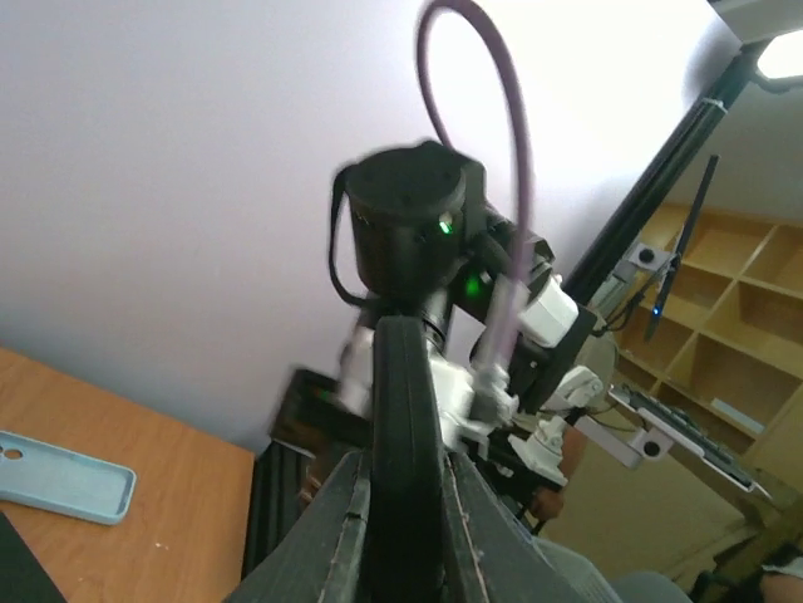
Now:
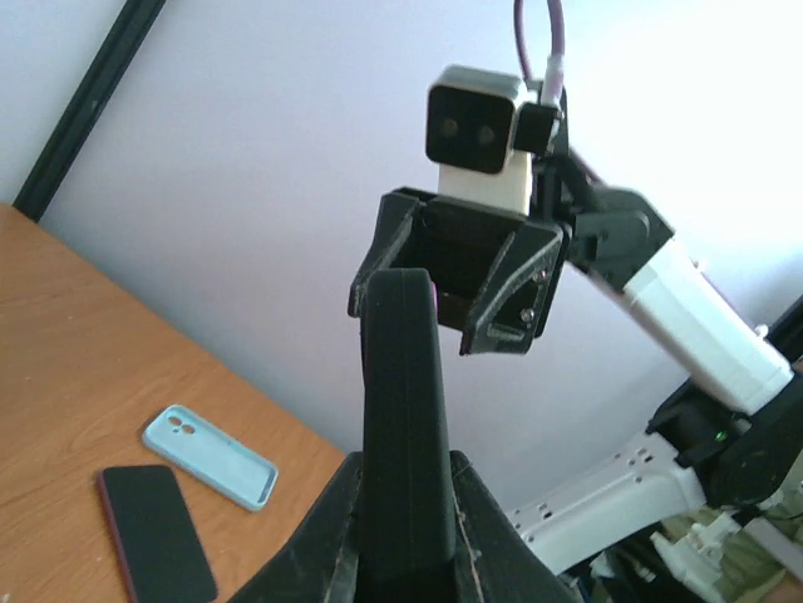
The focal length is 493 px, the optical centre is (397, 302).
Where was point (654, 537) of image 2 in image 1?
[510, 438]
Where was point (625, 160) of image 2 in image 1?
[450, 108]
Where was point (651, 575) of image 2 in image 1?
[510, 472]
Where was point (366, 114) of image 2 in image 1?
[174, 68]
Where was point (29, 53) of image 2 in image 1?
out of view
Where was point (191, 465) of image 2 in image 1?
[25, 495]
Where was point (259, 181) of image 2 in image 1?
[52, 152]
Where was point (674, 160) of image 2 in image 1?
[493, 106]
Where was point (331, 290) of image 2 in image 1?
[166, 269]
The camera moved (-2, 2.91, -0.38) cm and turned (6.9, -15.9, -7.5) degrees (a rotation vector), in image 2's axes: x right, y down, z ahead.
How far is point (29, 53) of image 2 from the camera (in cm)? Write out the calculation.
In image 1: out of view, so can't triangulate
Estimated depth ≈ 61.3 cm
